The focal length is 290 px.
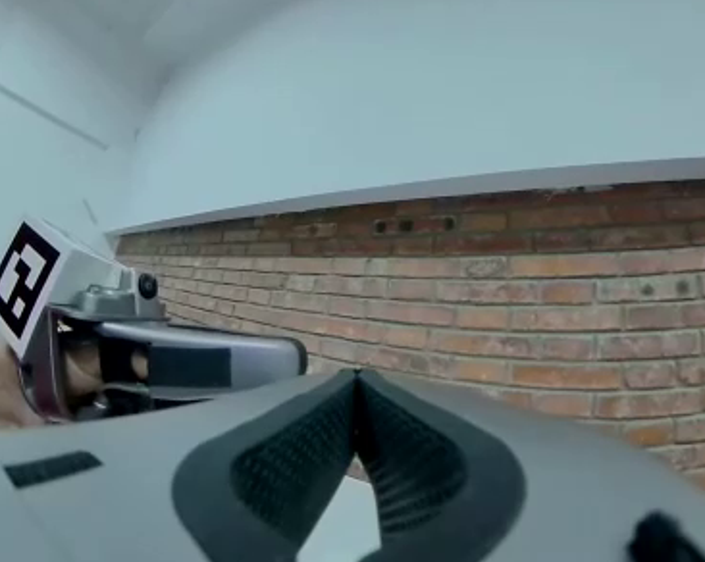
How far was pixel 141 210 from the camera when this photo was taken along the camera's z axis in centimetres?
148.6

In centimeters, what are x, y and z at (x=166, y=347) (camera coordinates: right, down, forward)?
(-8.7, 3.4, 12.6)

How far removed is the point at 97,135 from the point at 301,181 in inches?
96.98

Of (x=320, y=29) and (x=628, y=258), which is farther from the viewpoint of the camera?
(x=320, y=29)

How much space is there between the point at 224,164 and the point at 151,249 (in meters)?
0.947

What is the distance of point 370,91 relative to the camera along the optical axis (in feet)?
2.456

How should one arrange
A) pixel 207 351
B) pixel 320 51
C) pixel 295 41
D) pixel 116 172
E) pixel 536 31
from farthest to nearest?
pixel 116 172 > pixel 295 41 > pixel 320 51 > pixel 536 31 > pixel 207 351

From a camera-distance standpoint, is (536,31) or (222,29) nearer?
(536,31)

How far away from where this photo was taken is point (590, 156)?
0.437 metres

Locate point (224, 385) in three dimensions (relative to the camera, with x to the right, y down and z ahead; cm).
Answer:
(-6.0, 5.1, 13.1)

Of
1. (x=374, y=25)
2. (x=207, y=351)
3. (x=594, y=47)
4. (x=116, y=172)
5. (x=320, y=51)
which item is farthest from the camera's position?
(x=116, y=172)

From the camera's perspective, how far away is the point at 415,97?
26.26 inches

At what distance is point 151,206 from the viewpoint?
1411 millimetres

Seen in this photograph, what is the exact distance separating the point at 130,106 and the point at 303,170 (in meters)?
2.542

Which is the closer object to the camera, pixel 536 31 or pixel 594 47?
pixel 594 47

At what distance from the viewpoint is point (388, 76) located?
2.391 ft

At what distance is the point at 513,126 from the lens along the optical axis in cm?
52.6

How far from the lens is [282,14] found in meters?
1.212

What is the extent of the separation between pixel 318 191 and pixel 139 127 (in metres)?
2.541

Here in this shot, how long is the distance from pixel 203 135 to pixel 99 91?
182.6 centimetres

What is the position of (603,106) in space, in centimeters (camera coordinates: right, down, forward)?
(53.7, -34.5, 42.3)

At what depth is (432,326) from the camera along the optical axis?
0.693 meters

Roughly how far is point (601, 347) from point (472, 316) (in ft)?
0.943
